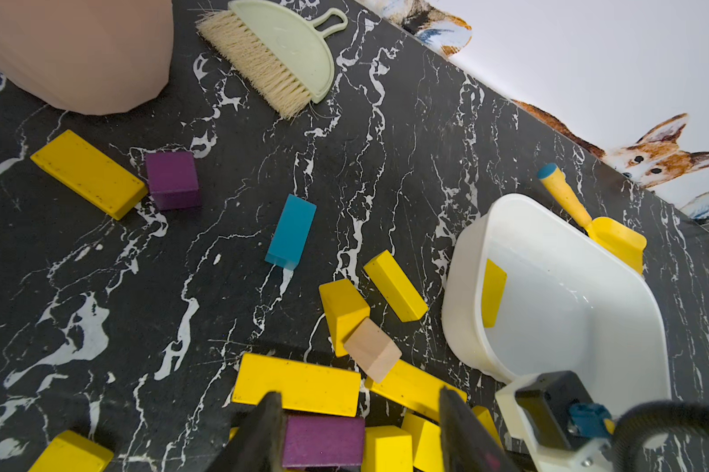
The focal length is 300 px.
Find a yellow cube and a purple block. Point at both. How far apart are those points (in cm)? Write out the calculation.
Yellow cube: pixel (388, 461), depth ~ 20.9 cm
Purple block: pixel (172, 174), depth ~ 20.9 cm
Difference across the image ~ 24.1 cm
Depth difference = 20.9 - 20.9 = 0.0 cm
Distance = sqrt(difference across the image**2 + depth difference**2) = sqrt(24.1**2 + 0.0**2) = 24.1 cm
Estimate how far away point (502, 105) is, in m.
0.432
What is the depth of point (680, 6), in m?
0.339
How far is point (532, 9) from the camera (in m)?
0.373
